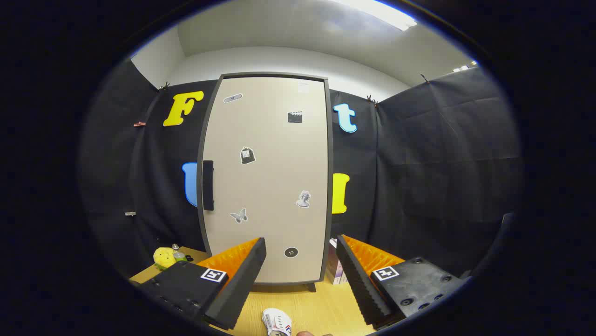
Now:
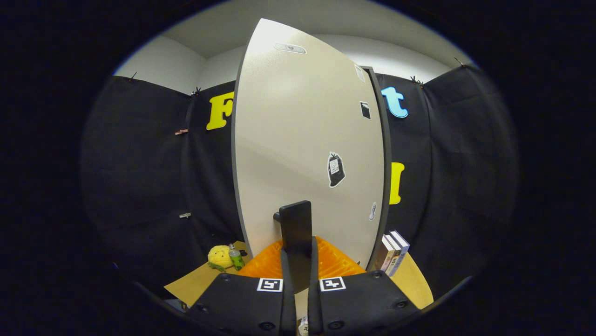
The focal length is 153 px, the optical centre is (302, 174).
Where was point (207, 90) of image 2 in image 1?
[175, 86]
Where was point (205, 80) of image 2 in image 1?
[176, 77]
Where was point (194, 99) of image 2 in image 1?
[160, 94]
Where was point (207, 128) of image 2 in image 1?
[164, 124]
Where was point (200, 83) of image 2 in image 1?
[171, 79]
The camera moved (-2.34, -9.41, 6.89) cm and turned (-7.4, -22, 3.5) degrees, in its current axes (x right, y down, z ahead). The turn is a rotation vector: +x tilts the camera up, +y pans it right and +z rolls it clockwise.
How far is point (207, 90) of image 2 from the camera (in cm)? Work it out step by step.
Same point in image 1: (175, 86)
Lens distortion: too large to triangulate
Depth by eye ≈ 79.6 cm
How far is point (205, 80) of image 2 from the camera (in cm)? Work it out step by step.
Same point in image 1: (176, 77)
Lens distortion: too large to triangulate
Depth by eye ≈ 82.7 cm
